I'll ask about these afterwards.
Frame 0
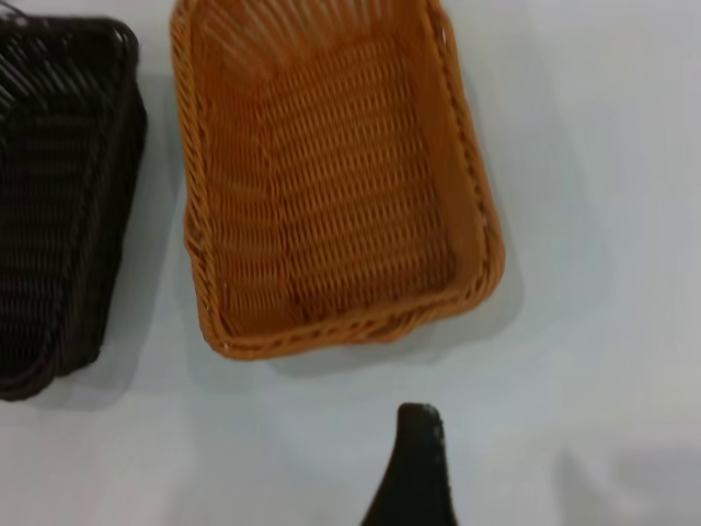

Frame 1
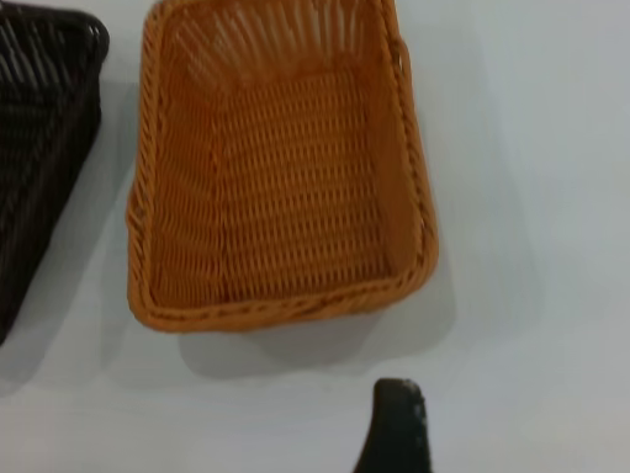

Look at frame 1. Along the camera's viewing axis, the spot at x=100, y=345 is 54.4 cm out.
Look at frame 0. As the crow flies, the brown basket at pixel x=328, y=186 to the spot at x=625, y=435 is 26.4 cm.
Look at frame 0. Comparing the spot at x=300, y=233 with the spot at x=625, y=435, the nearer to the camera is the spot at x=625, y=435.
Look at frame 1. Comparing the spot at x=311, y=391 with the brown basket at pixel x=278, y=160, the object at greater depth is the brown basket at pixel x=278, y=160.
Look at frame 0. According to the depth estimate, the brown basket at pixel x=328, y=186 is 50.6 cm from the camera.
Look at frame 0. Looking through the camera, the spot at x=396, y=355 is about 46.2 cm away.
